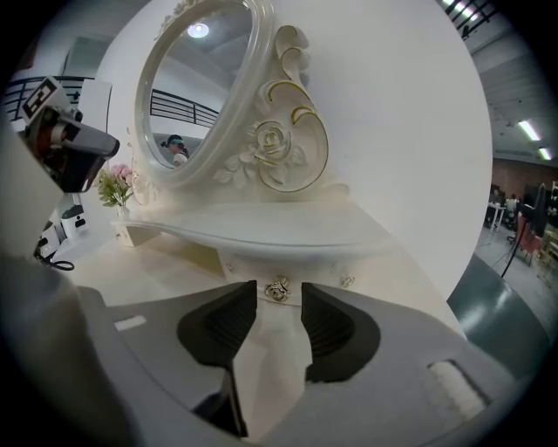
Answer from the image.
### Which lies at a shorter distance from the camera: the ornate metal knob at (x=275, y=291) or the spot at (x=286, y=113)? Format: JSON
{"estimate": "ornate metal knob at (x=275, y=291)"}

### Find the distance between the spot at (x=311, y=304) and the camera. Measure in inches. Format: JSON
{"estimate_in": 3}

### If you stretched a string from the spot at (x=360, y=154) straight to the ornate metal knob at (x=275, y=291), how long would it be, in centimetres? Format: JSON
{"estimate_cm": 26}

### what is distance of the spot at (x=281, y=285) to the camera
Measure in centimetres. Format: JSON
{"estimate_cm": 13}

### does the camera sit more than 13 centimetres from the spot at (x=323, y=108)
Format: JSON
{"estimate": true}

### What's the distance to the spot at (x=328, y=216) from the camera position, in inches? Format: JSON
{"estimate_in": 6}

